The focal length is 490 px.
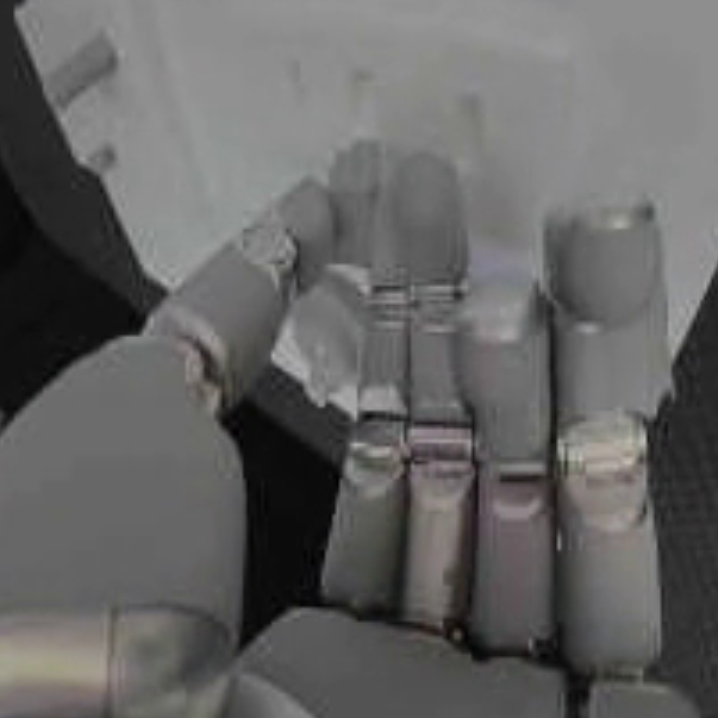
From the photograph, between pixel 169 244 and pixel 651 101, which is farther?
pixel 169 244

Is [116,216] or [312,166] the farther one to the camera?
[116,216]

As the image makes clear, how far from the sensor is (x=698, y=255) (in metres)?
0.119

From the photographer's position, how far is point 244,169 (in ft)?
0.711

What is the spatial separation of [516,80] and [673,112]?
0.135 ft

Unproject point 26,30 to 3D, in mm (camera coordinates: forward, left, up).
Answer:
(233, 208, 168)

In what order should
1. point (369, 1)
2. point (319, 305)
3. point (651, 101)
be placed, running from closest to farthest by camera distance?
point (651, 101) < point (369, 1) < point (319, 305)

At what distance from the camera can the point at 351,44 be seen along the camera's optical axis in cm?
13.3

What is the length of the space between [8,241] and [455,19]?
1443 millimetres

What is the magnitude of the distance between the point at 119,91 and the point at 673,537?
323mm

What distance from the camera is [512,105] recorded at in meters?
0.118

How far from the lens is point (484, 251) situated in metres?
0.158

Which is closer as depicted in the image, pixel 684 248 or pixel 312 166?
pixel 684 248

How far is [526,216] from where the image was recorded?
13.9 cm

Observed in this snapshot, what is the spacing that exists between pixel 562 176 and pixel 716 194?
1.70 inches

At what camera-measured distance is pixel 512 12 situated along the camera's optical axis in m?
0.108

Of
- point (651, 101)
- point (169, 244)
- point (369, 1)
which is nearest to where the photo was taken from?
point (651, 101)

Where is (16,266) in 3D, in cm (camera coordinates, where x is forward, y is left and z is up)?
(116.3, 98.5, 21.1)

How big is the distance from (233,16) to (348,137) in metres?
0.056

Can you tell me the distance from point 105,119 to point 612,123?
0.852ft

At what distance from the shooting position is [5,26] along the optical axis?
0.282 meters

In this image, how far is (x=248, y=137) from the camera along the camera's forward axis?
0.652 ft

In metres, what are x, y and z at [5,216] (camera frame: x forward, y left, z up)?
(1.086, 0.972, 0.315)
